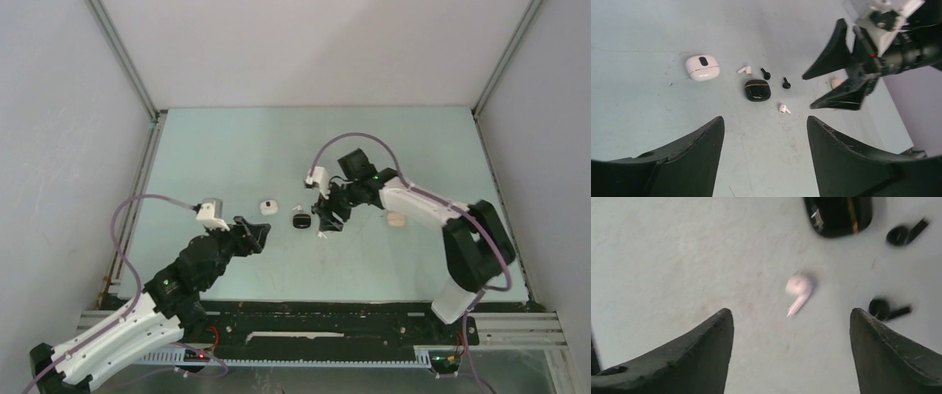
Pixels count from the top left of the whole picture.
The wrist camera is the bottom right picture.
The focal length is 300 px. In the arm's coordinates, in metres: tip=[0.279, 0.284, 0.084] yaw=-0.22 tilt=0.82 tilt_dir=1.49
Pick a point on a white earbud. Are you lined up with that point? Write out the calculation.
White earbud: pixel (799, 291)
Where the gripper would land, going straight down: (804, 296)
Error right in the picture ≈ -0.004 m
Error up in the picture ≈ 0.003 m
Picture right, in the arm's axes = (cos(yaw), sin(yaw)) = (cos(-0.22), sin(-0.22)) = (0.976, -0.218)
Picture up, in the arm's axes = (-sin(yaw), cos(yaw)) = (0.218, 0.976)
Move = error right × picture right + error up × picture up = -0.004 × (0.976, -0.218) + 0.003 × (0.218, 0.976) = (-0.003, 0.004) m
New position = tip + move = (0.279, 0.284) + (-0.003, 0.004) = (0.276, 0.288) m
Length of the move = √((-0.003)² + 0.004²) = 0.005 m
Lined up (within 0.02 m)? 0.005 < 0.02, so yes
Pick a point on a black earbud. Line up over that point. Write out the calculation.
Black earbud: pixel (888, 310)
Where the gripper would land, going straight down: (804, 296)
Error right in the picture ≈ 0.058 m
Error up in the picture ≈ -0.009 m
Picture right, in the arm's axes = (cos(yaw), sin(yaw)) = (cos(-0.22), sin(-0.22)) = (0.976, -0.218)
Picture up, in the arm's axes = (-sin(yaw), cos(yaw)) = (0.218, 0.976)
Move = error right × picture right + error up × picture up = 0.058 × (0.976, -0.218) + (-0.009) × (0.218, 0.976) = (0.055, -0.021) m
New position = tip + move = (0.279, 0.284) + (0.055, -0.021) = (0.334, 0.263) m
Length of the move = √(0.055² + (-0.021)²) = 0.059 m
Lined up before the move (within 0.02 m)? 0.059 ≥ 0.02, so no
